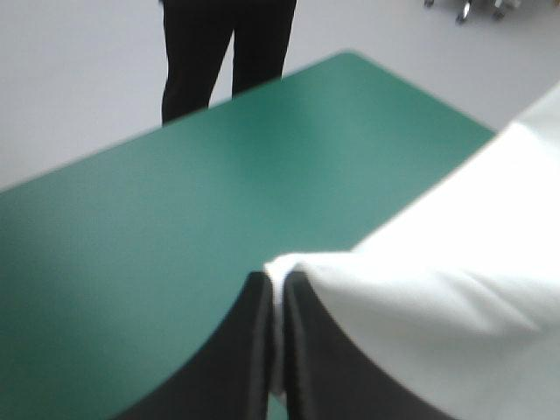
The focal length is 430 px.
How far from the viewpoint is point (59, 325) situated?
1.749 ft

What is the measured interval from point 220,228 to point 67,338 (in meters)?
0.236

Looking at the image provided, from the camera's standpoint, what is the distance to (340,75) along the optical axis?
0.918m

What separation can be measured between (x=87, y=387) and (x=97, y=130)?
177.9cm

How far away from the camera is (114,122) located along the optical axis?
211.5cm

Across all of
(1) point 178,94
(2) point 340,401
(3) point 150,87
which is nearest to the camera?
(2) point 340,401

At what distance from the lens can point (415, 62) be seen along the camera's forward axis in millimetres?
2626

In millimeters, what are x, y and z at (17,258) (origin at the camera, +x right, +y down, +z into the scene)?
(-352, 96, 596)

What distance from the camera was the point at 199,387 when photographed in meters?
0.066

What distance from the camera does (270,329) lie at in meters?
0.100

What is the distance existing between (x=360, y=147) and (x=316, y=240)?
22.4 cm

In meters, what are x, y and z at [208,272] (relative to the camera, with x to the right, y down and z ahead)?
(-0.092, 0.114, 0.588)

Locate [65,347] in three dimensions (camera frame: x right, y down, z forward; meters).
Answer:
(-0.249, 0.188, 0.515)

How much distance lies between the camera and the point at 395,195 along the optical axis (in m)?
0.695

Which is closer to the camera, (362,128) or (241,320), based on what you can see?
(241,320)

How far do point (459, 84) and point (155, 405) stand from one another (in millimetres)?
2720

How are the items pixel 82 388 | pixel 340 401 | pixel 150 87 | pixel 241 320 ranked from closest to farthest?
1. pixel 340 401
2. pixel 241 320
3. pixel 82 388
4. pixel 150 87

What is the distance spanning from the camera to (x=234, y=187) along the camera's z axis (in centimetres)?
69.7

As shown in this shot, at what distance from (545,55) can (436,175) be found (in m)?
2.579

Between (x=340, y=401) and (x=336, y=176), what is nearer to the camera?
(x=340, y=401)

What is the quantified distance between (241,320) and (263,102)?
0.784 metres

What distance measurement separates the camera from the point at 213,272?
0.588m

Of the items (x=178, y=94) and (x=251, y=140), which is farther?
(x=178, y=94)
